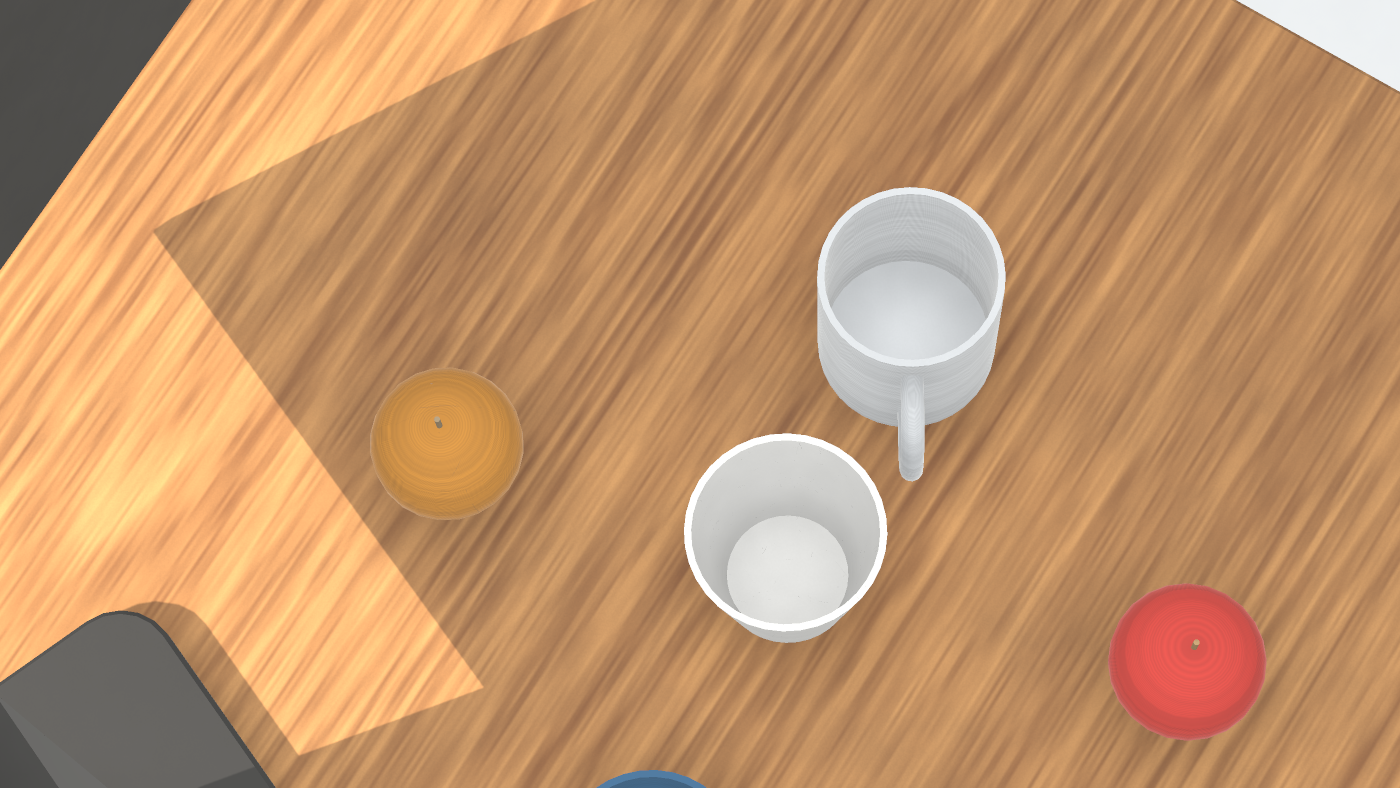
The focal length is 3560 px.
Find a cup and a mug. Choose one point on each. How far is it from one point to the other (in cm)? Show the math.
Cup: pixel (785, 535), depth ≈ 155.9 cm
Mug: pixel (910, 307), depth ≈ 158.6 cm
Offset across the image ≈ 11.5 cm
Depth offset = 158.6 - 155.9 = 2.7 cm
Straight-line distance = √(offset across the image² + depth offset²) = √(11.5² + 2.7²) = 11.8 cm
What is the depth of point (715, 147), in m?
1.613
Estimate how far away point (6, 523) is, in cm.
157.7
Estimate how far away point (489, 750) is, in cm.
154.2
